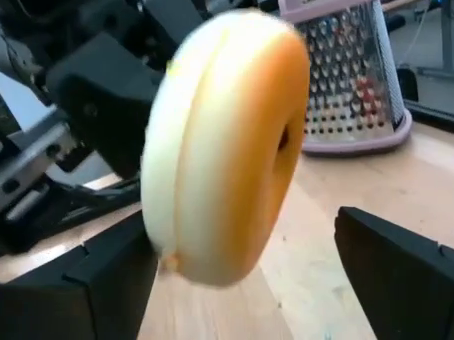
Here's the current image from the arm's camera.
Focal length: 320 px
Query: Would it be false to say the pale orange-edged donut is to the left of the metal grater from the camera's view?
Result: no
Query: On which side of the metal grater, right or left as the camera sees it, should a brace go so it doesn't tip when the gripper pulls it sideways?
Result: left
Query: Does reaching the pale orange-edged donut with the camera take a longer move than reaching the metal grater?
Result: no
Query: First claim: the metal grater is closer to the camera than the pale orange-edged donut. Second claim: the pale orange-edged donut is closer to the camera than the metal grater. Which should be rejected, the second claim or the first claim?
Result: the first claim
